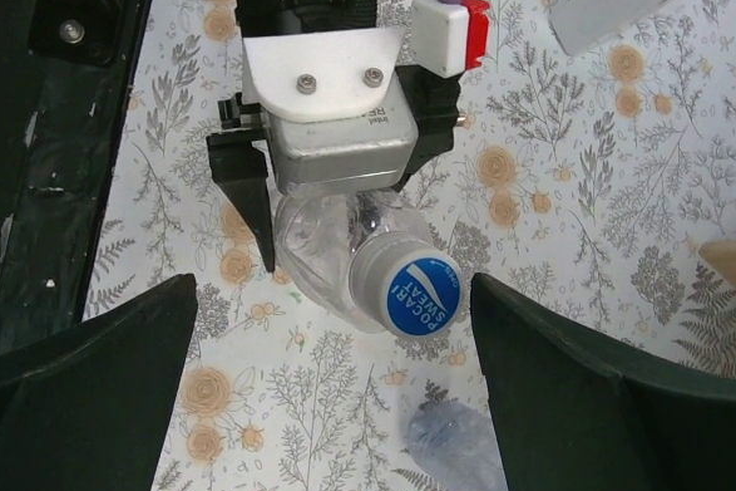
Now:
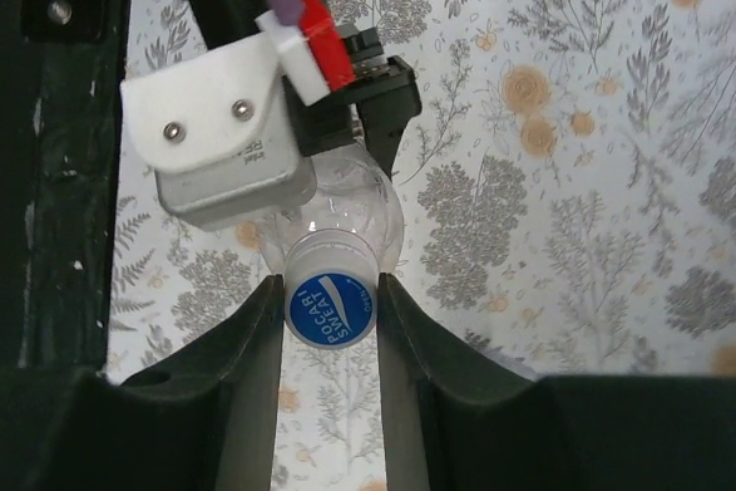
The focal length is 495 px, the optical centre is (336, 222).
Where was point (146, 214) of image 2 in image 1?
[131, 239]
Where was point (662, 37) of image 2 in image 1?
[608, 138]
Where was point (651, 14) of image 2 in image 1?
[601, 118]
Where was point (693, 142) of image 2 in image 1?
[628, 230]
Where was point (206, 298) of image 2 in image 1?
hidden
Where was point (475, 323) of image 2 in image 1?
[436, 374]
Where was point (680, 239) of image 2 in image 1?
[613, 312]
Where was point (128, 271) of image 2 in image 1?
[104, 295]
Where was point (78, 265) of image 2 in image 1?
[50, 284]
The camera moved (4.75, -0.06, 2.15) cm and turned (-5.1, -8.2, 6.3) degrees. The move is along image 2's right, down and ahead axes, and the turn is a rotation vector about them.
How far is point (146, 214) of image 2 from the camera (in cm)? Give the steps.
In image 1: (131, 239)
Lens distortion: small
Corrected for the turn = (131, 239) rotated by (5.1, 8.2, -6.3) degrees = (210, 213)
Parallax in x = 210 - 146 = 64 px
Pixels from centre = 210 - 336 = -126 px
Depth = (focal length × move right - pixels from centre × move ahead) / parallax = (495 × 4.75 - (-126) × 2.15) / 64 = (2351.25 - (-270.9)) / 64 = 2622.15 / 64 = 41.0 cm
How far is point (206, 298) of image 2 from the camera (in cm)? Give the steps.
In image 1: hidden, so can't triangulate
Depth by eye ≈ 40.7 cm
